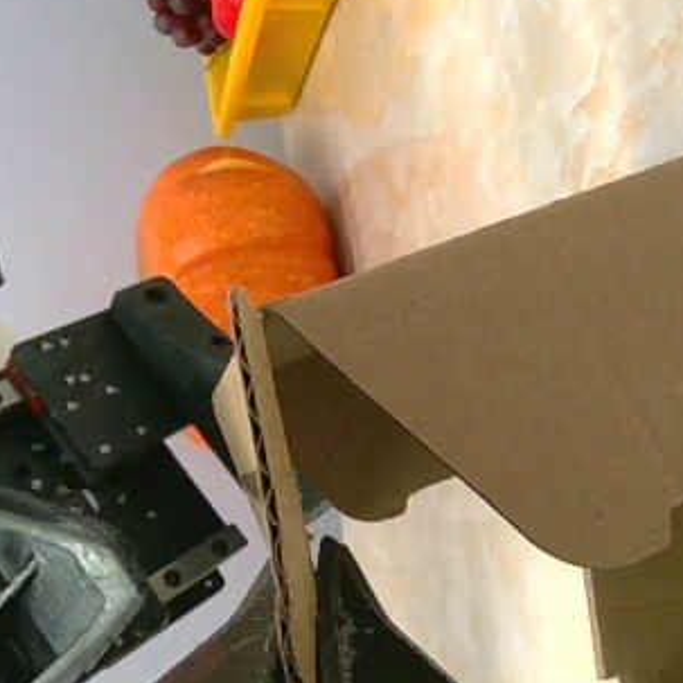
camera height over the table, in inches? 7.0
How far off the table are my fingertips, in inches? 5.8
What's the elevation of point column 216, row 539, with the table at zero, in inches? 5.8
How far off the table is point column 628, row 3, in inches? 0.0
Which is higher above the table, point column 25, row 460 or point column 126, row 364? point column 25, row 460
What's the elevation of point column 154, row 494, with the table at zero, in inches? 6.5
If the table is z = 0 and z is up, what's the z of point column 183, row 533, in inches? 6.3
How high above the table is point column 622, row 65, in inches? 0.0
